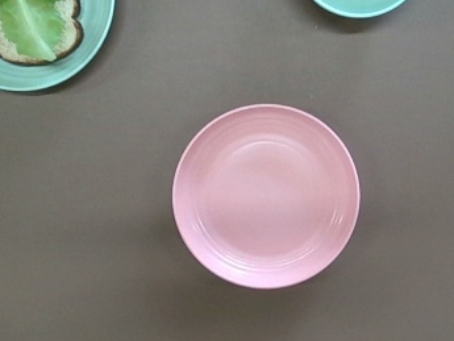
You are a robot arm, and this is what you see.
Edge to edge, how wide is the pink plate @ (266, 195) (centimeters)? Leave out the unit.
20
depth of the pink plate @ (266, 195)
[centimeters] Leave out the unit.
56
